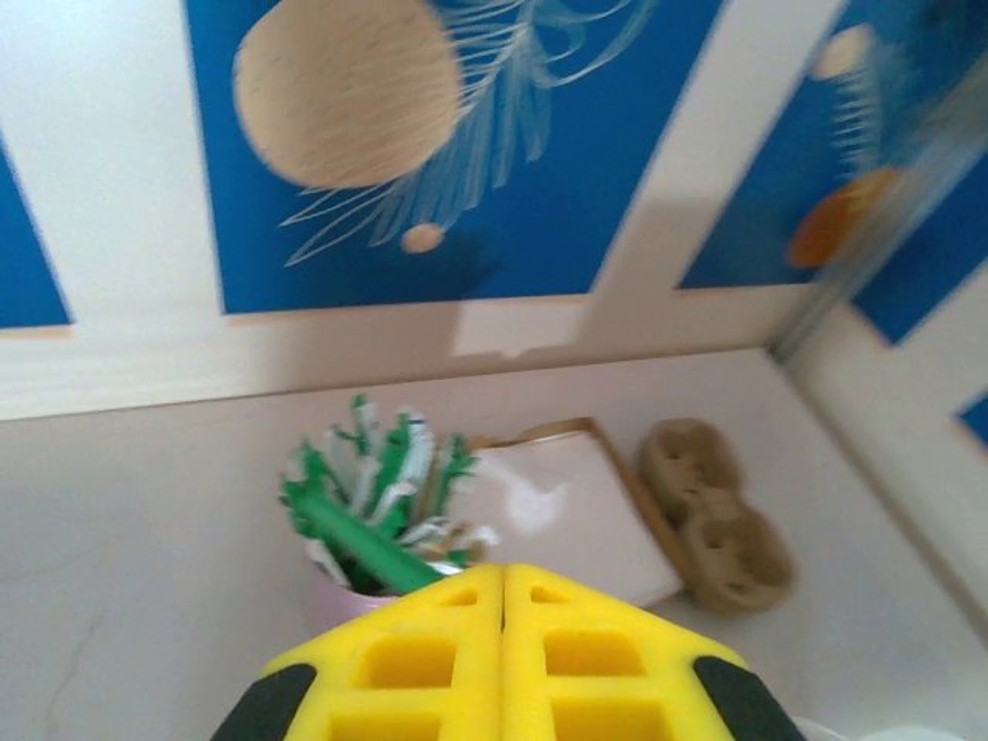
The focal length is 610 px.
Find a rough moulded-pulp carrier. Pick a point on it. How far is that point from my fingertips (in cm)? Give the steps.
Where the fingertips would meet: at (505, 595), depth ≈ 9.4 cm
Rough moulded-pulp carrier: at (717, 522), depth ≈ 63.2 cm
Ahead = object depth - fingertip depth = 63.2 - 9.4 = 53.8 cm
Right of the fingertips ≈ 23.1 cm
Down from the fingertips ≈ 12.5 cm
Distance = √(ahead² + right² + down²) = √(53.8² + 23.1² + 12.5²) = 59.9 cm
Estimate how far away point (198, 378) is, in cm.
64.5
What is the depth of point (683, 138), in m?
0.605
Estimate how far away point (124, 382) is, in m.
0.613
